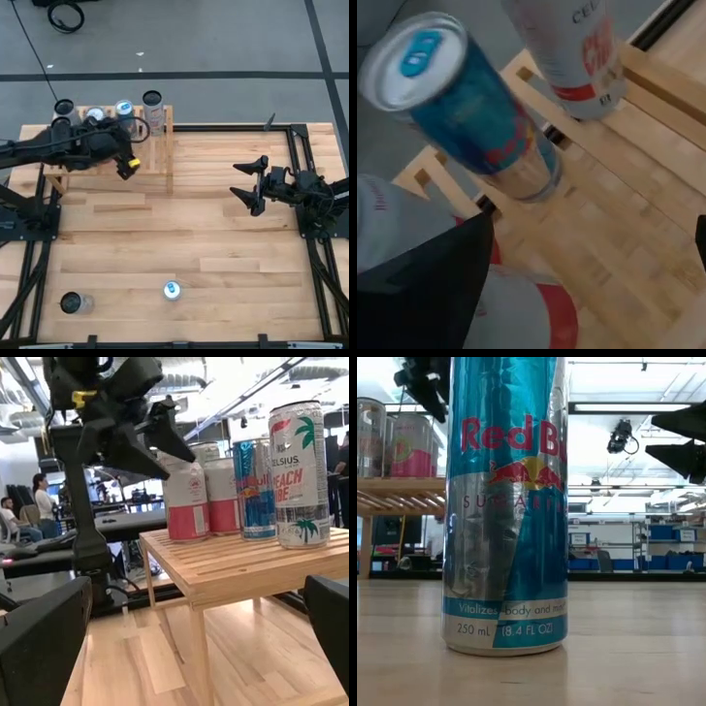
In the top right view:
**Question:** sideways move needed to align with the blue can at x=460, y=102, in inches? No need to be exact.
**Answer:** left by 2 inches

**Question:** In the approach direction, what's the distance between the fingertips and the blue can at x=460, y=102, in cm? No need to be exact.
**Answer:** roughly 4 centimeters

